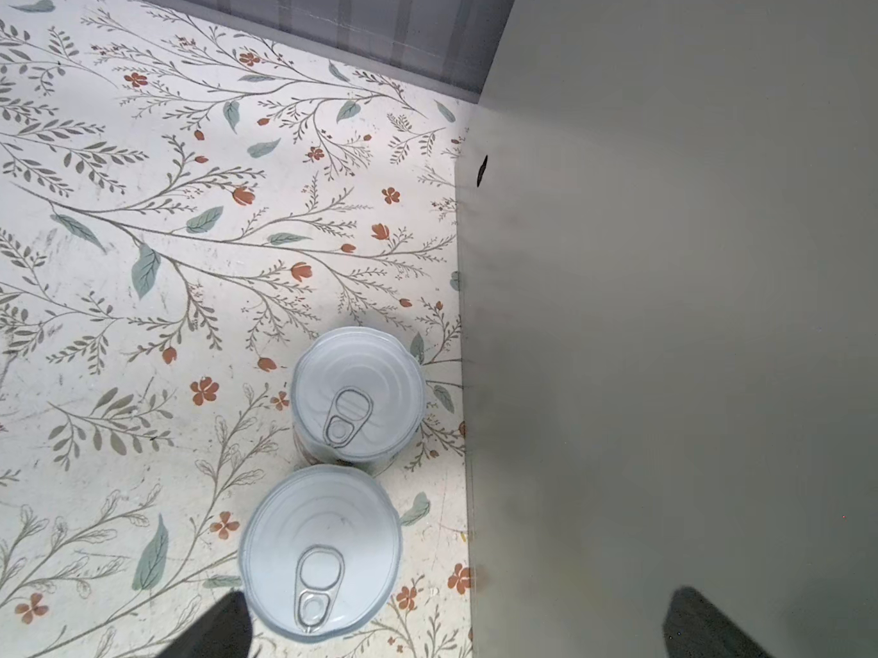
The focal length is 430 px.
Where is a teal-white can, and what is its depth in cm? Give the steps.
Location: (357, 377)
Endpoints: (345, 464), (371, 328)
Apparent size = sqrt((371 - 345)^2 + (464 - 328)^2) = 138 px
Real size: about 7.5 cm
Distance = focal length * real size / apparent size = 430 * 7.5 / 138 = 23.4 cm
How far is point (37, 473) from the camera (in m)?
0.232
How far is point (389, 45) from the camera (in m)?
0.460
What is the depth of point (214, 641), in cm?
8.0
